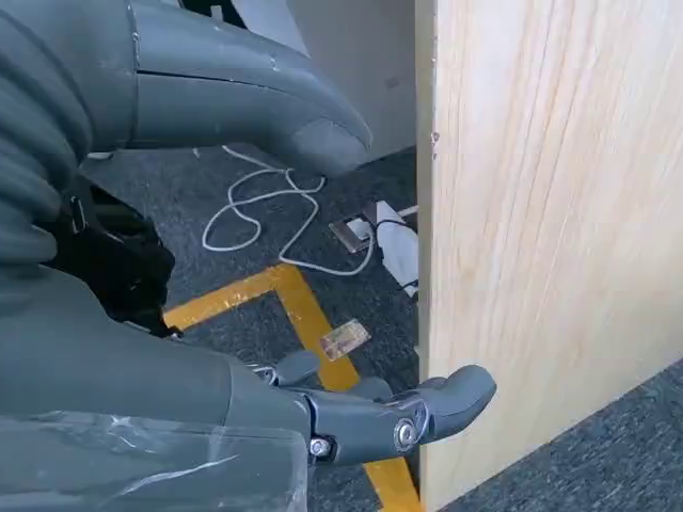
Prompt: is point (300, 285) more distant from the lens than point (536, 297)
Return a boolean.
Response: True

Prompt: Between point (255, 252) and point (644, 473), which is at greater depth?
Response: point (255, 252)

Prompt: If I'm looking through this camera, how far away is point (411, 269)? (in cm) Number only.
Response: 92

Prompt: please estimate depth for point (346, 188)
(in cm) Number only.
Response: 126

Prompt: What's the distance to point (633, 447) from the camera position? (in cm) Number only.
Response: 73

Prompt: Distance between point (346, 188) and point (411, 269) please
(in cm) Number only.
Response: 42

